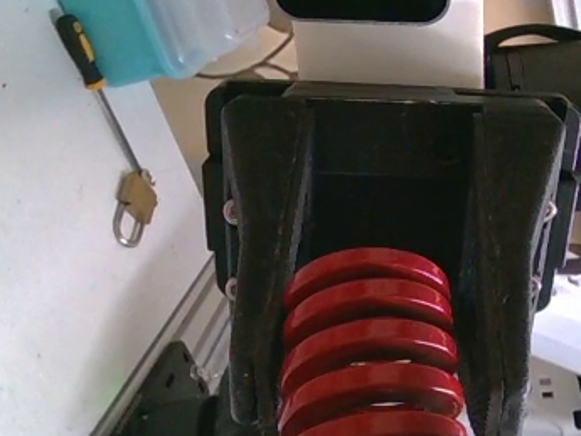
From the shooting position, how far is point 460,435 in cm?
9.1

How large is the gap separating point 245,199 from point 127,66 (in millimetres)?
480

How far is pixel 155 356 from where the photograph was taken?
0.582 meters

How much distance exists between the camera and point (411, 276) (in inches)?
4.37

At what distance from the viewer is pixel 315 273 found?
11.5 cm

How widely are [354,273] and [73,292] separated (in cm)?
43.5

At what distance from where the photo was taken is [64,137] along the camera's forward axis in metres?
0.545

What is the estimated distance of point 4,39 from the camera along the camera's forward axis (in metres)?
0.508

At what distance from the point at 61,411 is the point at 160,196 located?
23.8 cm

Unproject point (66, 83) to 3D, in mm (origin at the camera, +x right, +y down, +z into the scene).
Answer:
(-178, -107, 560)

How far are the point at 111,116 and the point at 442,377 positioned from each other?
54.9cm

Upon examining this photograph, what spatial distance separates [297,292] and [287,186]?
30 millimetres

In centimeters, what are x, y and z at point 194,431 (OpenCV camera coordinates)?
(-7.1, 16.1, 50.1)

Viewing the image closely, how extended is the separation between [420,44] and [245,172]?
55 millimetres

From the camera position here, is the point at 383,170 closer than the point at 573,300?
Yes

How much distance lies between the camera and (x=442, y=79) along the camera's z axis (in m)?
0.164

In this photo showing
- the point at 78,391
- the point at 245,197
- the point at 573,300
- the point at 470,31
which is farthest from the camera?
the point at 78,391

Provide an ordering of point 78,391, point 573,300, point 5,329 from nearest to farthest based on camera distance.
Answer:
1. point 573,300
2. point 5,329
3. point 78,391

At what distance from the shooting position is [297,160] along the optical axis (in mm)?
143

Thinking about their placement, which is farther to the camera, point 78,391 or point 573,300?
point 78,391

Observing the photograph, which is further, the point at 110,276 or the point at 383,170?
the point at 110,276

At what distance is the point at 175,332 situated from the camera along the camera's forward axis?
61.8 centimetres

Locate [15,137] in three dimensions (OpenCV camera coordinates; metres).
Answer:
(-0.192, -0.057, 0.496)
